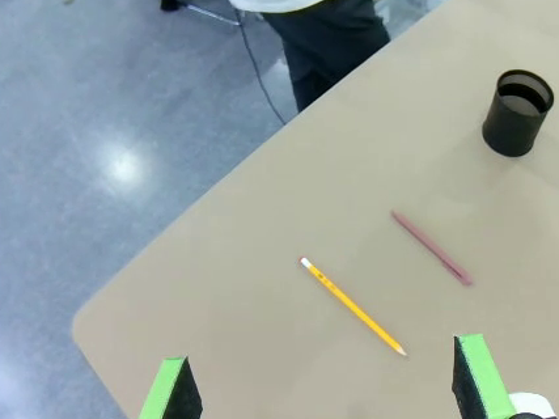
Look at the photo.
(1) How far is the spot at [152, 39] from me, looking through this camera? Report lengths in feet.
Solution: about 7.5 feet
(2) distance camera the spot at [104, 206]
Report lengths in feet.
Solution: about 6.1 feet
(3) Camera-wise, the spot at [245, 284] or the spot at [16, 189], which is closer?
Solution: the spot at [245, 284]
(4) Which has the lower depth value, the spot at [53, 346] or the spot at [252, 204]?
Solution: the spot at [252, 204]
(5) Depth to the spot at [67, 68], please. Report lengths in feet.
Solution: about 7.6 feet
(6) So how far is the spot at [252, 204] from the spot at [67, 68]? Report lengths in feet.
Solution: about 6.9 feet
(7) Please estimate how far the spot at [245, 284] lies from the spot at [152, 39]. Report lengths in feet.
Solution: about 6.6 feet
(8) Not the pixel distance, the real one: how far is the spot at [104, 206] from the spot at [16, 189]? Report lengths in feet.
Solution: about 1.8 feet
